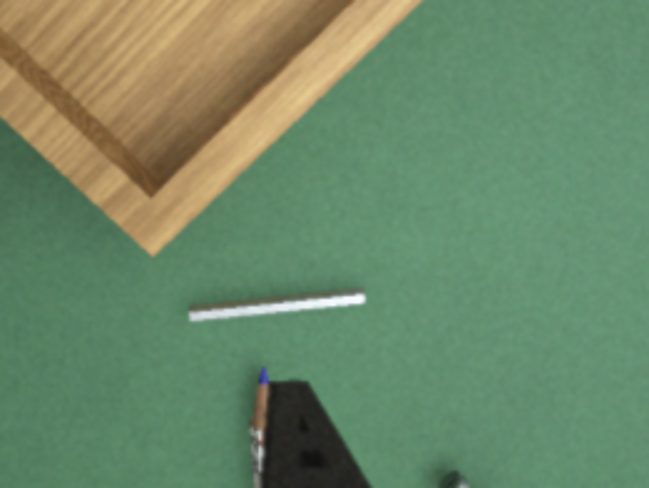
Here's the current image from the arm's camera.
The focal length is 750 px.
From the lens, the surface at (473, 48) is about 0.143 metres away.
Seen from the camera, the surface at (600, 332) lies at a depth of 0.165 metres.
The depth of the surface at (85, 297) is 0.159 metres.
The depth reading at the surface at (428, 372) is 0.167 metres.
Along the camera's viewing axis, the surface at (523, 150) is 0.151 metres out.
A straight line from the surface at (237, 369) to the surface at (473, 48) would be 0.084 metres long.
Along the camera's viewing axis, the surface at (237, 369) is 0.166 metres out.
